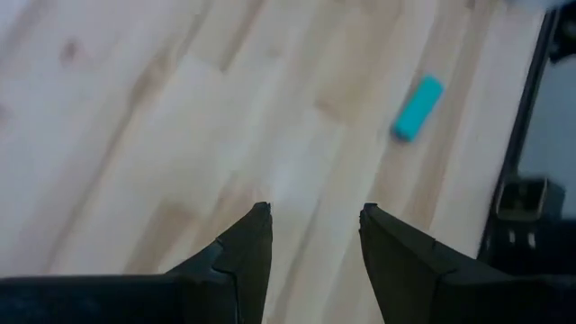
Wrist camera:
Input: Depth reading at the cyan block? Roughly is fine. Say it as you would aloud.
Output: Thirty centimetres
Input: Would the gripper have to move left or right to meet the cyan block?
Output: Right
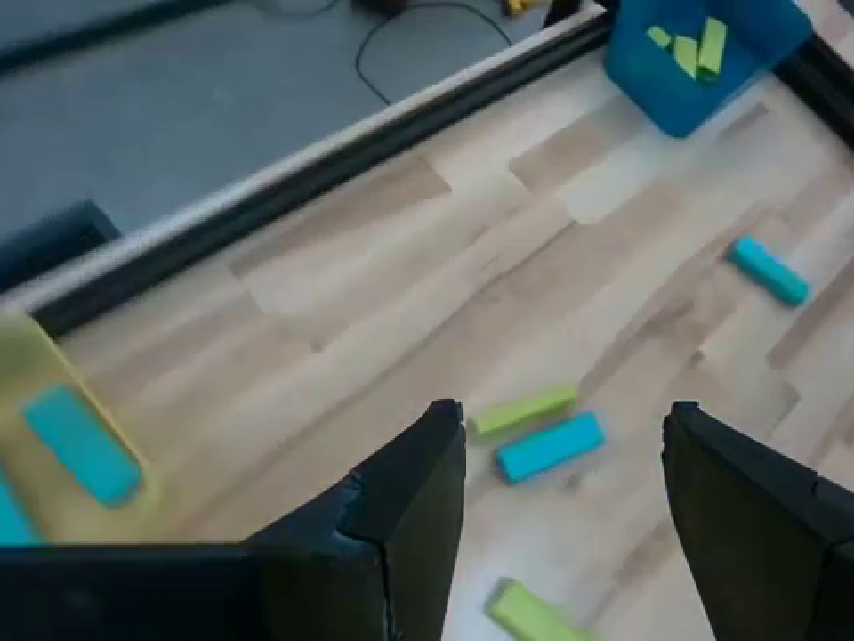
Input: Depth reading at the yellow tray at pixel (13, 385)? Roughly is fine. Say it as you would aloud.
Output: Thirty-three centimetres
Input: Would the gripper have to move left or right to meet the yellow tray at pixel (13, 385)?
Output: Left
